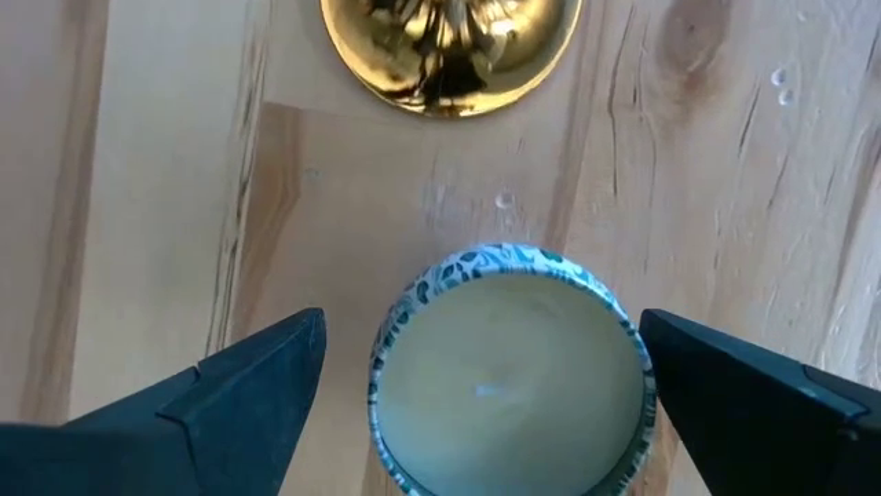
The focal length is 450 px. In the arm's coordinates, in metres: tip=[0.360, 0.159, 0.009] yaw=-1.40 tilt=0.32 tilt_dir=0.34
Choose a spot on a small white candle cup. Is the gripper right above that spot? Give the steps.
Small white candle cup: pixel (512, 394)
Going straight down, the gripper lands at: (492, 324)
Gap right in the picture ≈ 0.005 m
Gap up in the picture ≈ -0.013 m
Picture right, in the arm's axes = (cos(yaw), sin(yaw)) = (cos(-1.40), sin(-1.40)) = (0.170, -0.985)
Picture up, in the arm's axes = (-sin(yaw), cos(yaw)) = (0.985, 0.170)
Move = gap right × picture right + gap up × picture up = 0.005 × (0.170, -0.985) + (-0.013) × (0.985, 0.170) = (-0.012, -0.007) m
Goal = tip + move = (0.360, 0.159) + (-0.012, -0.007) = (0.348, 0.152) m
Length of the move = √((-0.012)² + (-0.007)²) = 0.014 m
Lined up (within 0.02 m)? 0.014 < 0.02, so yes
